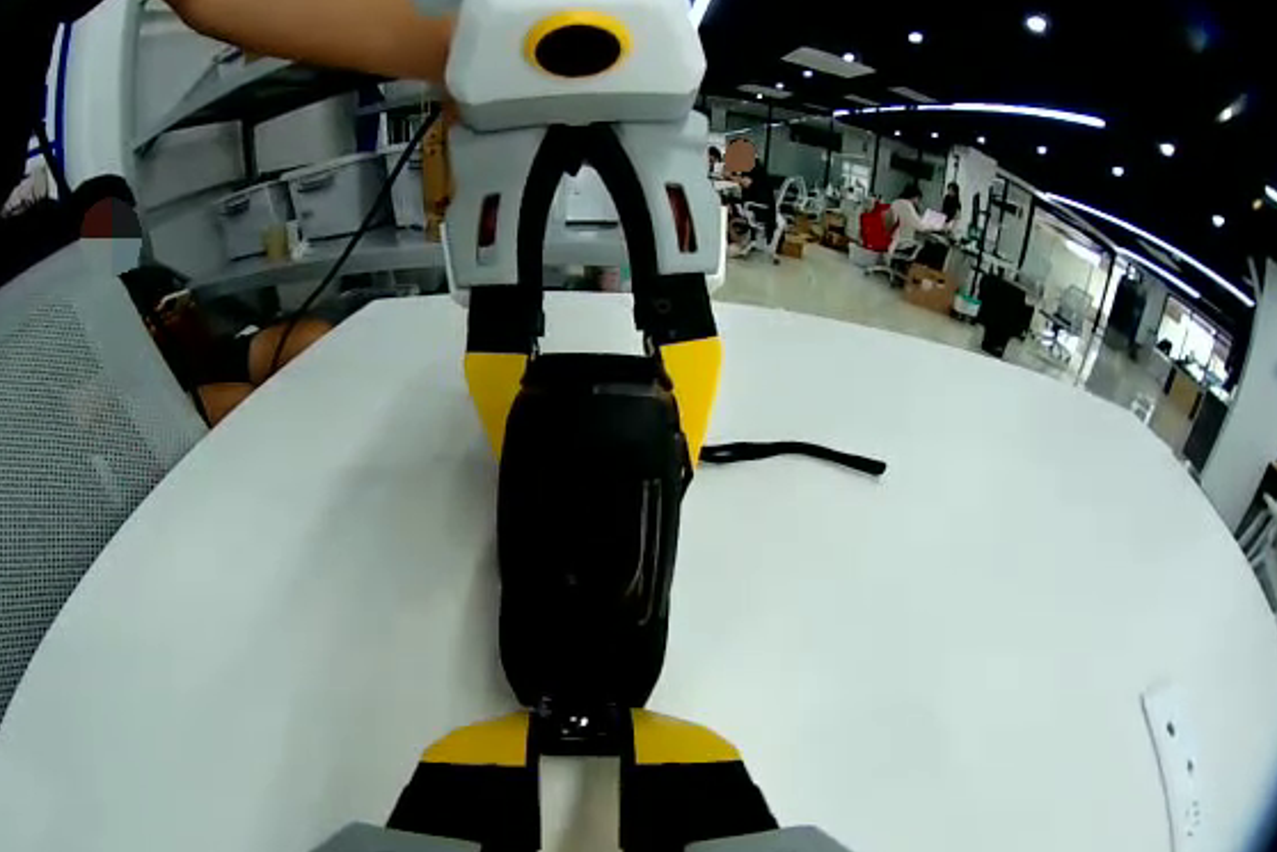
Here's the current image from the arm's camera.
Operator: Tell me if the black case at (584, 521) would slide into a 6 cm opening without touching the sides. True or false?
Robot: True
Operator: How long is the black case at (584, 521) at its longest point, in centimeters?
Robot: ~8.8 cm
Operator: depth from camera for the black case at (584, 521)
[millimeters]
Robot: ~98 mm
